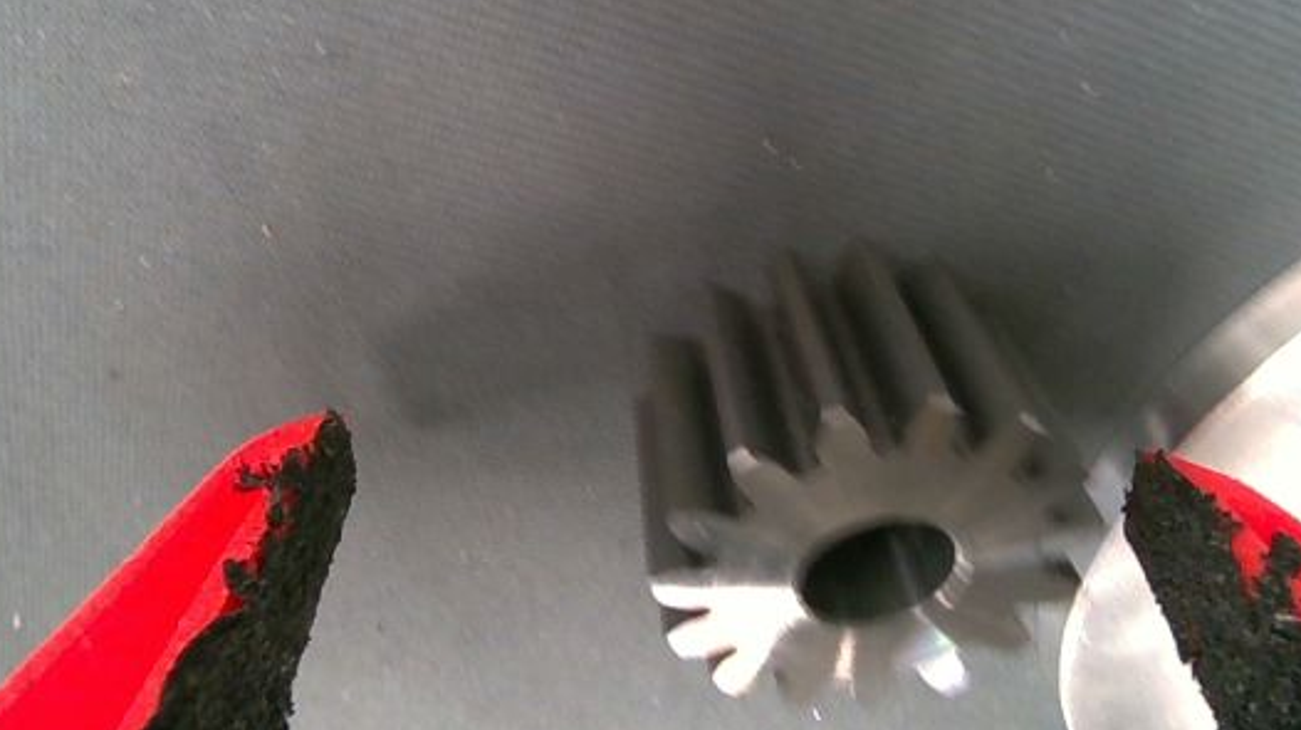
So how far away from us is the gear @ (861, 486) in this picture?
The depth is 0.079 meters.
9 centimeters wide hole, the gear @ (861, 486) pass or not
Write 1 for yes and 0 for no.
1
